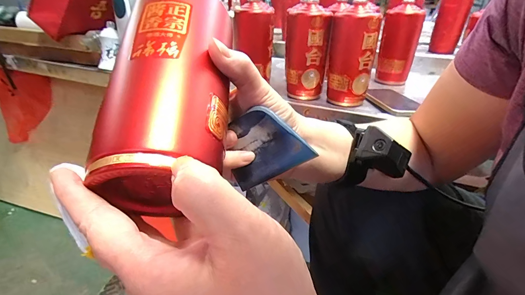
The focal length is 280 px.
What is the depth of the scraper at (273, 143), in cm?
23.7
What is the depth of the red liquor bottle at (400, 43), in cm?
67.9
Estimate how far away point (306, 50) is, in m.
0.547
